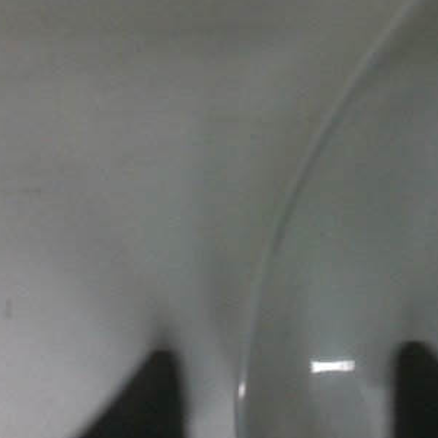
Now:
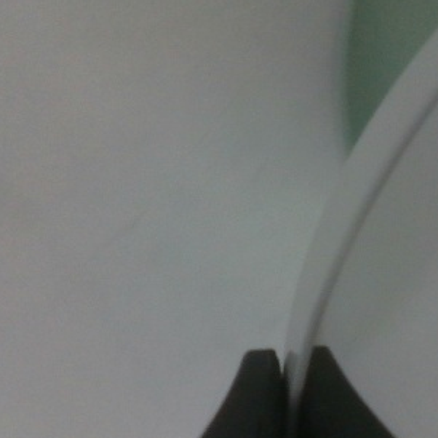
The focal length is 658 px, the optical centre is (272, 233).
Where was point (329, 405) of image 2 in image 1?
on the gripper
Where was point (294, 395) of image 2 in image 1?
on the gripper
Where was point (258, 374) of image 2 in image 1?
on the gripper
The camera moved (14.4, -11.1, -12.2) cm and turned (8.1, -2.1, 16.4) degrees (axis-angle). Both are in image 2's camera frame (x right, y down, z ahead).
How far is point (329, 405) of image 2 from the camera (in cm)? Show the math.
Match in image 1: it moves with the camera, so can't triangulate
Depth: about 9.5 cm
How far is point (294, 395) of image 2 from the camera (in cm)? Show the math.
Match in image 1: it moves with the camera, so can't triangulate
Depth: about 10.9 cm
